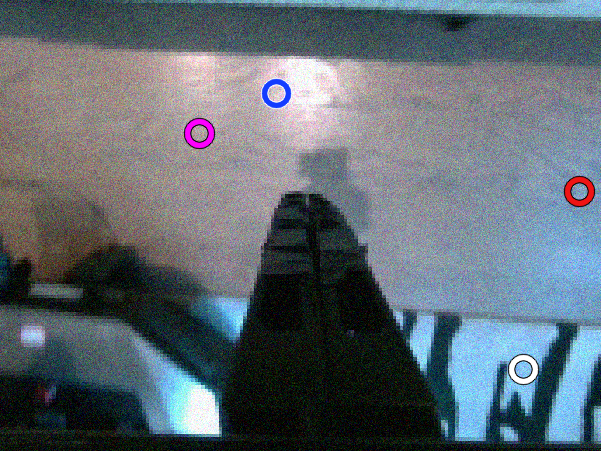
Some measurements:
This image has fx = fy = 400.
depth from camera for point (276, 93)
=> About 24.3 inches.
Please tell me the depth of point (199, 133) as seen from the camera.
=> About 25.1 inches.
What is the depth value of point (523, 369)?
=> About 28.3 inches.
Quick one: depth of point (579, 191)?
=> About 25.4 inches.
